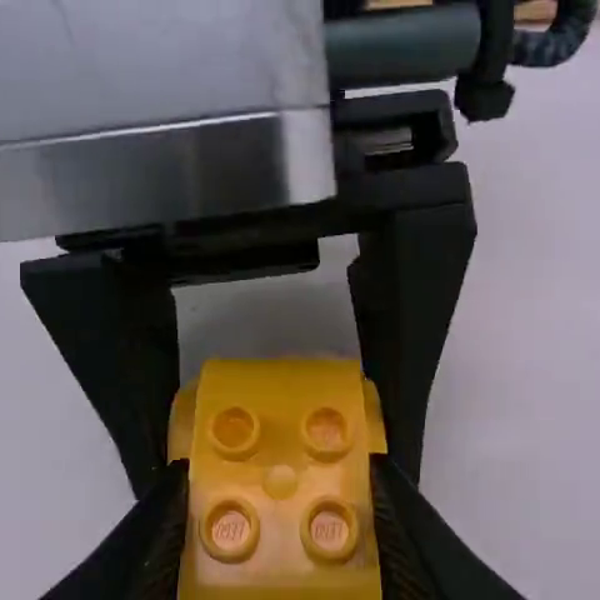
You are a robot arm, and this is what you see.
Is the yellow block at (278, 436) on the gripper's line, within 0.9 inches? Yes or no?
Yes
